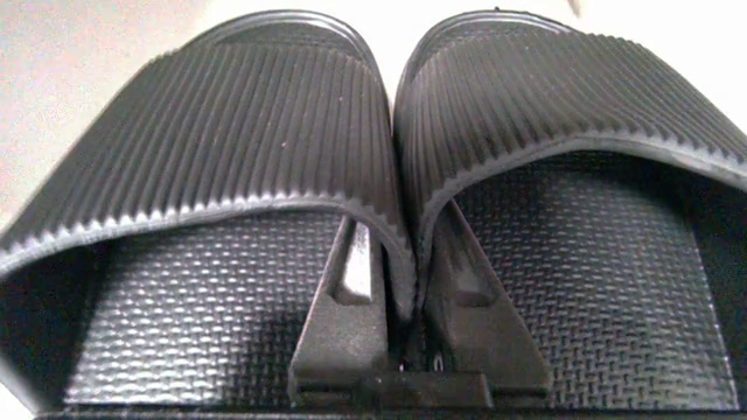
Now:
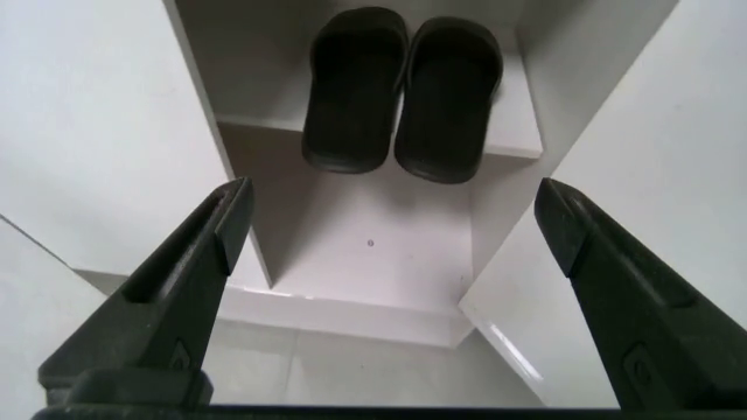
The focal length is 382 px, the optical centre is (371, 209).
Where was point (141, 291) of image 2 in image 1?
on the gripper
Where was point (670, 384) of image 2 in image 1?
on the gripper
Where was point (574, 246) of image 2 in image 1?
on the gripper
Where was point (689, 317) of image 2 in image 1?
on the gripper
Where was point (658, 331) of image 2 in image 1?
on the gripper
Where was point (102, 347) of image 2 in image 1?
on the gripper
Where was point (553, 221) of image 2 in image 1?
on the gripper
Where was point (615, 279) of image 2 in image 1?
on the gripper
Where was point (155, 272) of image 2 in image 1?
on the gripper
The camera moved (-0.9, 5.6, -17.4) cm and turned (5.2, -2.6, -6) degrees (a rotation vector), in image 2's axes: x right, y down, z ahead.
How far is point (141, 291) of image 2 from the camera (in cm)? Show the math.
Match in image 1: it moves with the camera, so can't triangulate
Estimated depth ≈ 8.0 cm
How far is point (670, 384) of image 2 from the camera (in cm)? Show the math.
Match in image 1: it moves with the camera, so can't triangulate
Estimated depth ≈ 7.5 cm
